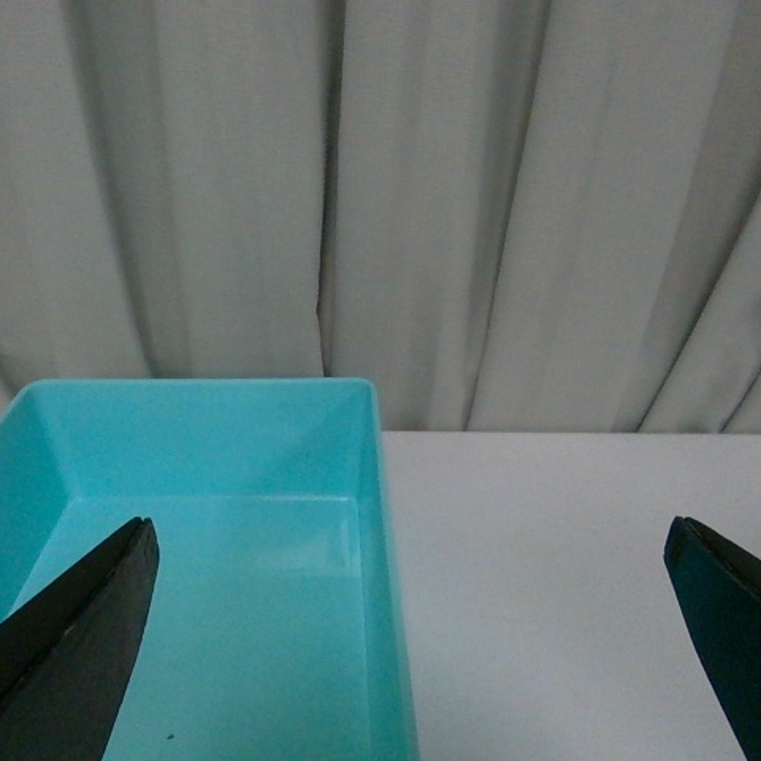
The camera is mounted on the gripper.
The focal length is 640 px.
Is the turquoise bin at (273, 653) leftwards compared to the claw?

yes

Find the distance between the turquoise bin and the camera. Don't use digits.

thirty-seven centimetres

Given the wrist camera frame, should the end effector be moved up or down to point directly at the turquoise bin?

down

